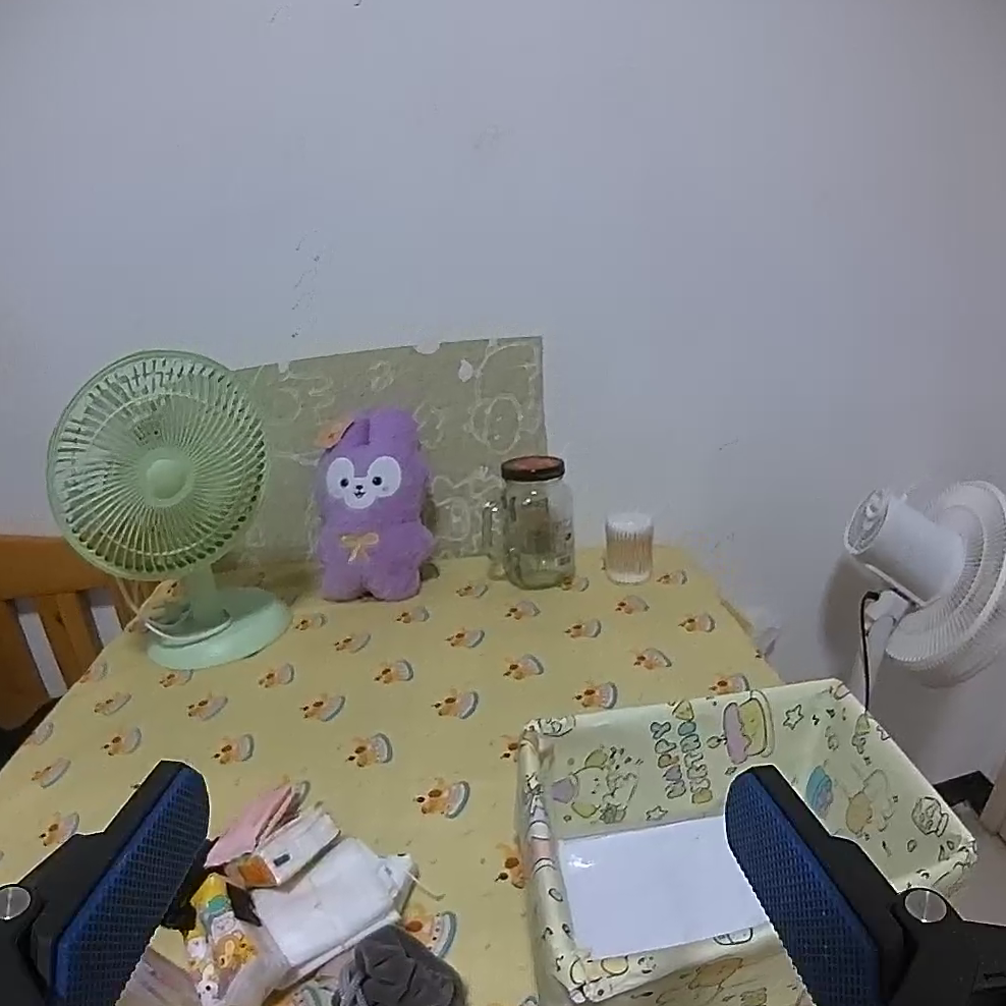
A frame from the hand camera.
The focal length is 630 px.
### Listing the grey drawstring pouch and the white floor fan near (954, 558) by position from left to right, someone accidentally reversed the order. Which ended up last, the white floor fan near (954, 558) or the grey drawstring pouch?
The grey drawstring pouch.

### With columns numbered from the left edge, is the column shift that would bring the white floor fan near (954, 558) to the centre negative or positive?
Negative.

### Knock the green desk fan near (156, 457) into the purple plush: which way does the purple plush go on camera, right or left?
Right.

### If the image is rotated 180 degrees, which side of the green desk fan near (156, 457) does the purple plush end up on: right or left?
Left.

### First claim: the grey drawstring pouch is nearer the camera than the white floor fan near (954, 558). Second claim: the white floor fan near (954, 558) is nearer the camera than the grey drawstring pouch. Which is false, the second claim or the first claim?
The second claim.

### Towing the grey drawstring pouch and the purple plush away from the lens together, is the grey drawstring pouch the trailing one?
Yes.

